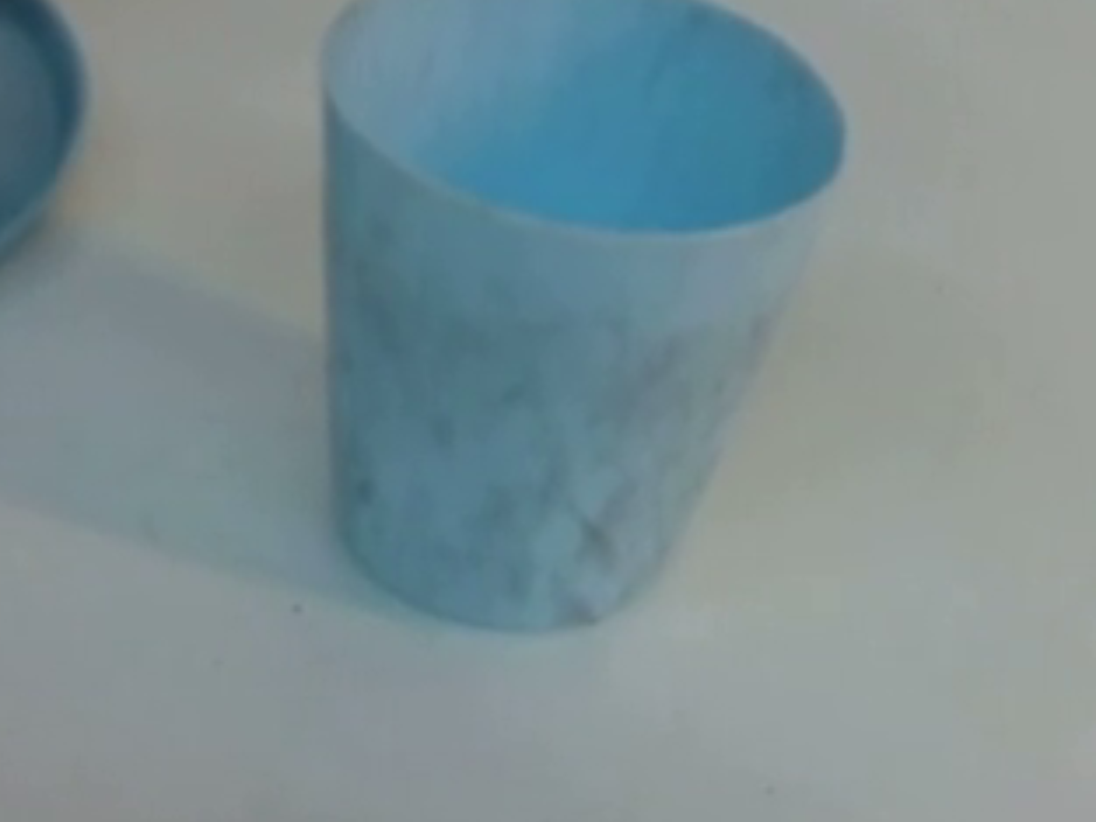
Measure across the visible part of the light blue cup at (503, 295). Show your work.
True size ≈ 7.0 cm
Endpoints: (330, 295), (789, 295)
Size in the image = 789 - 330 = 459 px
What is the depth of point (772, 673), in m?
0.36
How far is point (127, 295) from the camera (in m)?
0.41
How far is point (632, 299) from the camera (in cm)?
30.2
